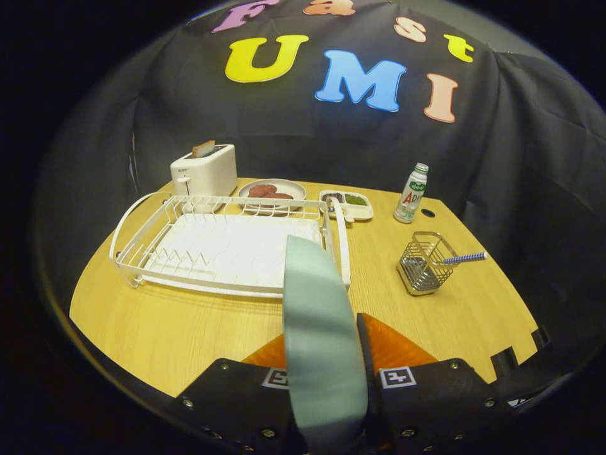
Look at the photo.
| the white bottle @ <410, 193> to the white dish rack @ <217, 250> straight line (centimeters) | 51.3 |
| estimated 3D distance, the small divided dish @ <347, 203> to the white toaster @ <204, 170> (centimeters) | 41.9 |
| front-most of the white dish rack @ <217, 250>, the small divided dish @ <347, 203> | white dish rack |
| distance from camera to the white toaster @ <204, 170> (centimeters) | 44.5 |
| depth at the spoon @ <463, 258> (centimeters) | 25.0 |
